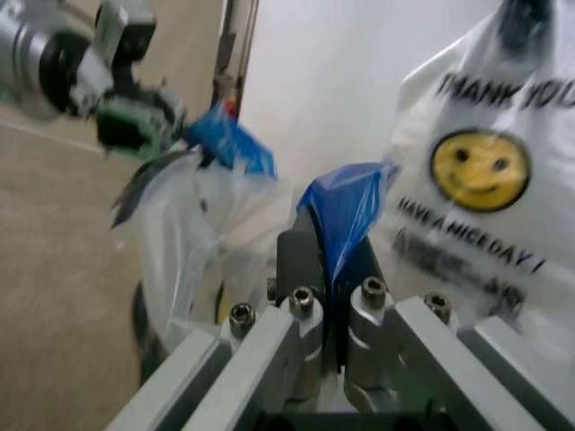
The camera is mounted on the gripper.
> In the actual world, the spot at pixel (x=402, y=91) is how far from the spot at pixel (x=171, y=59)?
1735 millimeters
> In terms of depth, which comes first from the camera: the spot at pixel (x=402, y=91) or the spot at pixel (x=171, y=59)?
the spot at pixel (x=402, y=91)
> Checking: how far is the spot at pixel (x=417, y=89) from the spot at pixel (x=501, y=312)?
279 millimeters
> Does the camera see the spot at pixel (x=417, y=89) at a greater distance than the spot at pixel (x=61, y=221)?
no
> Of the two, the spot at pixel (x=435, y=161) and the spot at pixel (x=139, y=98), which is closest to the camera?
the spot at pixel (x=139, y=98)
